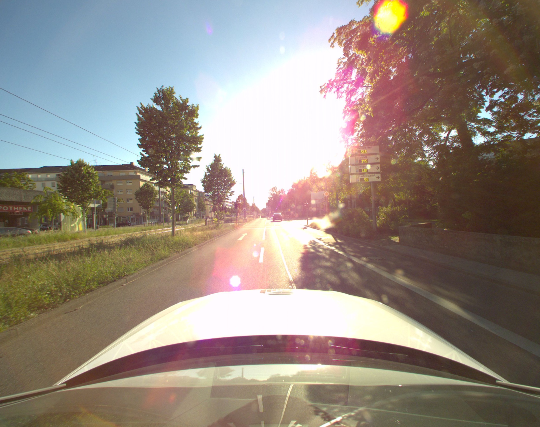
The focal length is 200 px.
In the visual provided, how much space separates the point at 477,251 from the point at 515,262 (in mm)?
842

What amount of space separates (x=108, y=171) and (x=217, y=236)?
230ft

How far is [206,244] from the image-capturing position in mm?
10418

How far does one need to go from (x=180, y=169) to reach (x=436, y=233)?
10.6 metres

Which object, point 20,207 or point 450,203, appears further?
point 20,207

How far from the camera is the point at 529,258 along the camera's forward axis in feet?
14.5

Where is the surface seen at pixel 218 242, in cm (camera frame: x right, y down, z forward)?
(-313, 166, 1134)

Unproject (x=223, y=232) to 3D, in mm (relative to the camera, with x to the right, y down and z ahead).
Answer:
(-4043, 1573, 16100)

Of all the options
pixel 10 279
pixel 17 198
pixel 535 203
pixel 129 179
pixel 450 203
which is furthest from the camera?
pixel 129 179

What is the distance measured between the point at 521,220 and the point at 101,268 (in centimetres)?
1059

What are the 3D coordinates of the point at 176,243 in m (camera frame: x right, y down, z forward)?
(-4.51, 1.41, 9.34)

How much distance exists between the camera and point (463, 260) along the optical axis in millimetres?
5710

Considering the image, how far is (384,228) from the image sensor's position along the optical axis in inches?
520

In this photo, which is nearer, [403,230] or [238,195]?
[403,230]

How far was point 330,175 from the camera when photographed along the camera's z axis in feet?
81.6

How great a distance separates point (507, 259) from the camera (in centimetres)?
483

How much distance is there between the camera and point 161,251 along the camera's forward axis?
7.20m

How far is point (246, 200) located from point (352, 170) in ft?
122

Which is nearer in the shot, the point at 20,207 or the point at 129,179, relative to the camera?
the point at 20,207

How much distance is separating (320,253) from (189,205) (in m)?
43.9

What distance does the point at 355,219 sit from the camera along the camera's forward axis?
14406mm

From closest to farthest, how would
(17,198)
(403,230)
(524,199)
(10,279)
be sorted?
(10,279) → (524,199) → (403,230) → (17,198)

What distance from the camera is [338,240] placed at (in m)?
11.4
